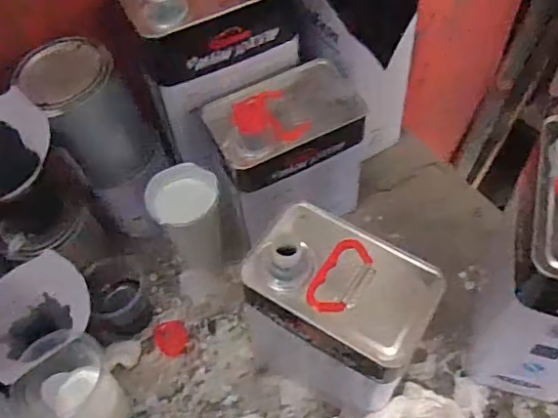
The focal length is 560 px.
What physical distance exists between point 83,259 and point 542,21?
0.793 m

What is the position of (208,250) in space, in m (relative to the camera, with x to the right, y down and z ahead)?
(-0.089, 0.053, 0.707)

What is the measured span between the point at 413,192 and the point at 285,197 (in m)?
0.192

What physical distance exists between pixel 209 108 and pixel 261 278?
219 millimetres

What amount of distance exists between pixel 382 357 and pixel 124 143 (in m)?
0.381

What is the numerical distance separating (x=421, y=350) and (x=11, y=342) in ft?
1.507

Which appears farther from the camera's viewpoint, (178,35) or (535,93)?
(535,93)

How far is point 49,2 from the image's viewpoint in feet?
1.830

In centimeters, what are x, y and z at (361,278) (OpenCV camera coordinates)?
(7.4, 6.3, 50.4)

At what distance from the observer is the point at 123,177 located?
26.47 inches

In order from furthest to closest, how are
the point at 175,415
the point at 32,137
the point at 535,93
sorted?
1. the point at 535,93
2. the point at 175,415
3. the point at 32,137

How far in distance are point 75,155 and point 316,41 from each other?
11.93 inches

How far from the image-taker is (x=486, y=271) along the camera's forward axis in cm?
68.6

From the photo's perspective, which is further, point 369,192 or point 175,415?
point 369,192

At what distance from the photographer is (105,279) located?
26.29 inches

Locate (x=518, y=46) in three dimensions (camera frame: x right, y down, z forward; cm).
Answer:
(41.0, -27.9, 95.7)

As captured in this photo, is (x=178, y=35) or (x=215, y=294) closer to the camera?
(x=178, y=35)

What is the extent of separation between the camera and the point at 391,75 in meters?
0.696

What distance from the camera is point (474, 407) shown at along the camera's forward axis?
60.9cm

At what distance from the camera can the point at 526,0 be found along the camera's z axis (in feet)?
3.000

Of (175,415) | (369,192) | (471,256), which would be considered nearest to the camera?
(175,415)

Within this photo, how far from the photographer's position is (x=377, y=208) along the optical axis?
76.9 cm

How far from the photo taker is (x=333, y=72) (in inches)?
26.02
